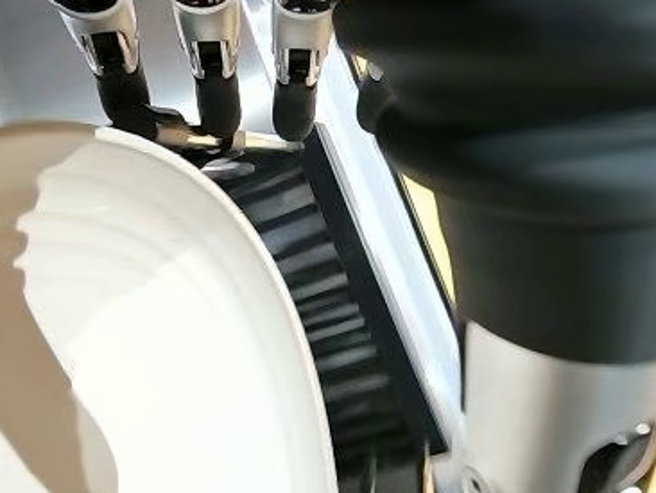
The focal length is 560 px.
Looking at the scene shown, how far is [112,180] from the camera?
146 millimetres

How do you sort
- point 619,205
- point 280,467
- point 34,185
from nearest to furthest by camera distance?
point 619,205
point 34,185
point 280,467

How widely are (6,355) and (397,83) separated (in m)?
0.131

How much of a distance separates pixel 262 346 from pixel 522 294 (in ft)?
0.412

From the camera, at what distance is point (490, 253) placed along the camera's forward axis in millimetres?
83

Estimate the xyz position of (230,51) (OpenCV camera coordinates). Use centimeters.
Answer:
(-2.9, -5.7, 16.1)

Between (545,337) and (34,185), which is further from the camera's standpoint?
(34,185)

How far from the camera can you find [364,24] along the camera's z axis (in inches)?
2.92

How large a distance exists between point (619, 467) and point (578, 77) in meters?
0.060

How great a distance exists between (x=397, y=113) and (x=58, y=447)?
141 millimetres

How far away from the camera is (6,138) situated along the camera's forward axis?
4.72 inches

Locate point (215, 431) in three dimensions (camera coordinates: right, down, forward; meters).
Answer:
(-0.039, 0.064, 0.190)

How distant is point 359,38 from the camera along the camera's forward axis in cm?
7.6

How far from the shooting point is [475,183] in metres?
0.075

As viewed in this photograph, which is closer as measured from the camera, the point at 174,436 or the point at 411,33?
the point at 411,33

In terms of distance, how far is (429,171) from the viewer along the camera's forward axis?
7.8cm

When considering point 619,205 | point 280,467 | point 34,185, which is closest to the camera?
point 619,205

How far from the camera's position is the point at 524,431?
0.094 metres

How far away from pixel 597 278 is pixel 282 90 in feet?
0.402

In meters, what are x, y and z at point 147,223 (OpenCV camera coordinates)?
(-0.054, -0.007, 0.161)

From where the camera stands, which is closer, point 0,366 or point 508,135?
point 508,135

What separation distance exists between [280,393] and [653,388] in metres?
0.133

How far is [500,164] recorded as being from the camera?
0.073 meters
